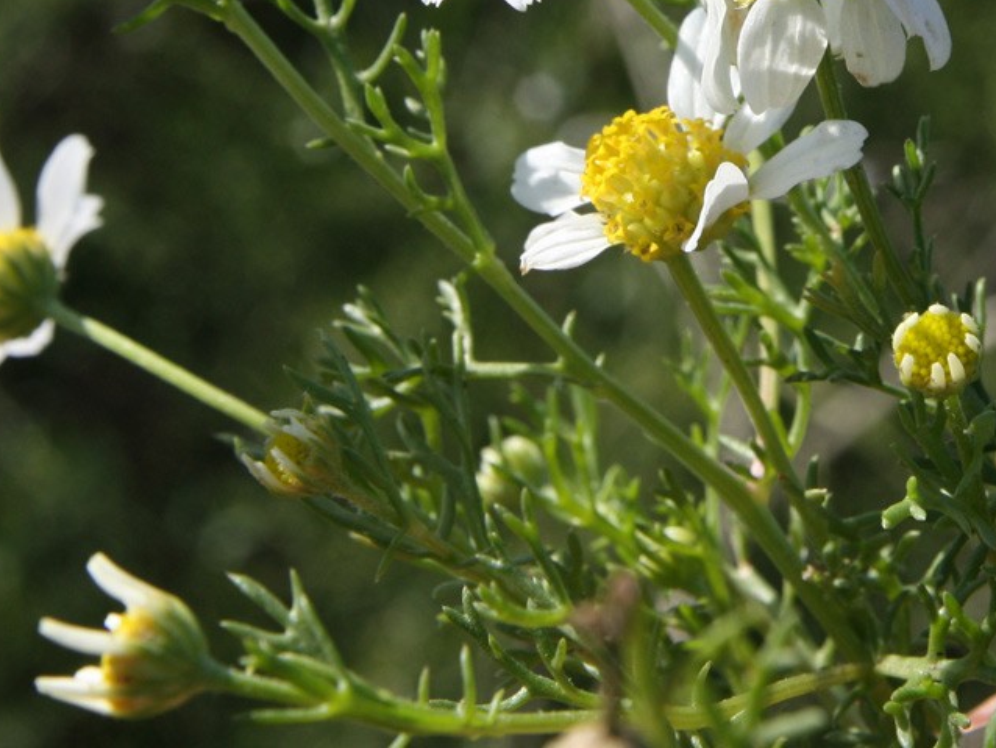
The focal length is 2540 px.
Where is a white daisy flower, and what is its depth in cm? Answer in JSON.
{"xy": [668, 172], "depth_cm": 20.0}
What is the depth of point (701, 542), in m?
0.214
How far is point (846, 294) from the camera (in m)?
0.206
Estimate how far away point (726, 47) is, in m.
0.193
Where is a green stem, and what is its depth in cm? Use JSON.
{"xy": [492, 715], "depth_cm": 18.0}
